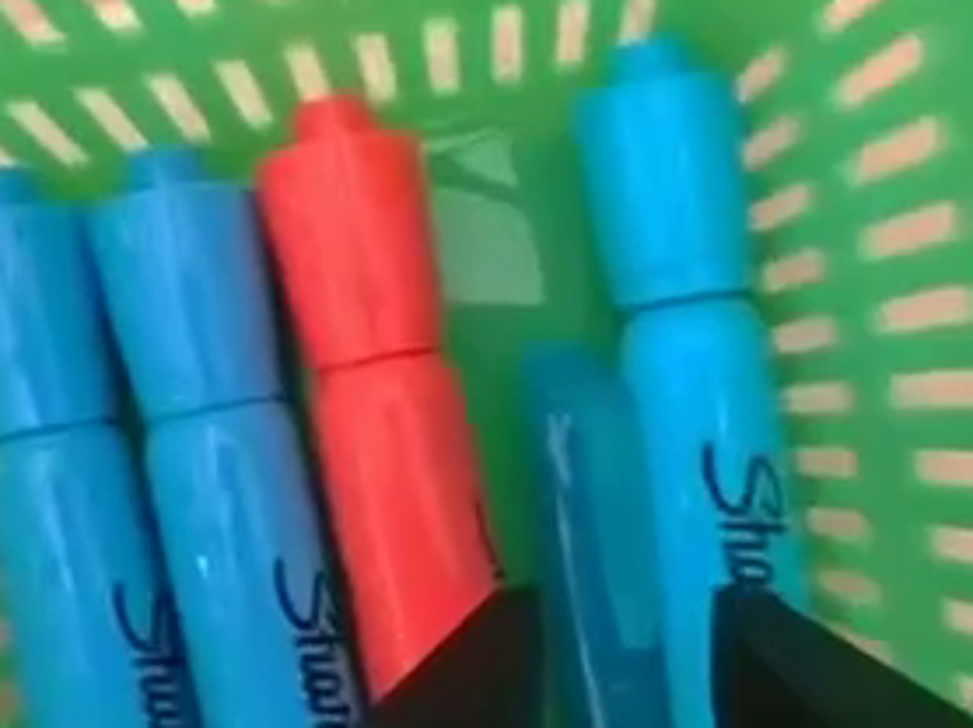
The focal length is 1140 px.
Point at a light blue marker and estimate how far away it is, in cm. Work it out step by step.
Pixel: (656, 120)
Edges: (661, 560), (793, 542)
Size in pixels = sqrt((793 - 661)^2 + (560 - 542)^2) = 133 px
True size ≈ 1.5 cm
Distance = focal length * true size / size in pixels = 1140 * 1.5 / 133 = 12.9 cm
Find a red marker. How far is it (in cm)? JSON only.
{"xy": [337, 180], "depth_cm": 12.2}
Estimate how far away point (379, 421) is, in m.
0.12
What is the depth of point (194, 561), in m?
0.12
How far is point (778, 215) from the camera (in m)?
0.13
